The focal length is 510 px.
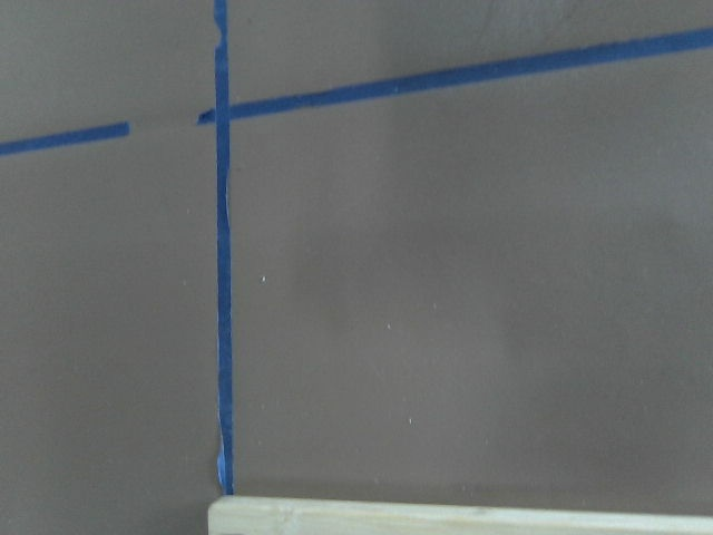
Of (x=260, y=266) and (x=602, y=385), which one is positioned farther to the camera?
(x=260, y=266)

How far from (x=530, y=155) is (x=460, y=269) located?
70mm

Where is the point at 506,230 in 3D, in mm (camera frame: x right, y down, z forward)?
(79, -19, 275)

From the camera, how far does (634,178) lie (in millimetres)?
257

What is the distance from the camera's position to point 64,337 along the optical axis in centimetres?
36.0

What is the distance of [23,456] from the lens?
367 millimetres

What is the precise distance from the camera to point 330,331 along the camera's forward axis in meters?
0.302

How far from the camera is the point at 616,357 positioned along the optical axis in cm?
25.6

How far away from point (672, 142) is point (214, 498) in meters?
0.326

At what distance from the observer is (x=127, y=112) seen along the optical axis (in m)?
0.351

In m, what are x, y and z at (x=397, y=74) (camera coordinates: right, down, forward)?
(0.023, -0.110, 0.296)

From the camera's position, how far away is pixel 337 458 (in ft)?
0.975

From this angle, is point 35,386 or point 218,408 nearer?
point 218,408

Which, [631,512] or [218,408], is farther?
[218,408]

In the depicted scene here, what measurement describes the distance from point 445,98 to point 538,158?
0.202 ft

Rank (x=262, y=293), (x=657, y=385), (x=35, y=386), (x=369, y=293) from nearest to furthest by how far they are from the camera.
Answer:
(x=657, y=385)
(x=369, y=293)
(x=262, y=293)
(x=35, y=386)

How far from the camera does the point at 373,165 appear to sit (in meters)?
0.298

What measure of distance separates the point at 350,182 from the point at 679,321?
18.5 cm

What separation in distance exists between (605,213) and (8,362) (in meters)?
0.409

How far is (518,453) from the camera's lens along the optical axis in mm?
268

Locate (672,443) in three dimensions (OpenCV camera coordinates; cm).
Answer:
(15.2, 8.5, 24.7)

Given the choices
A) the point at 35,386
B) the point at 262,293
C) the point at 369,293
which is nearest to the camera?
the point at 369,293

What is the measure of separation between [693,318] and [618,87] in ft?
0.394
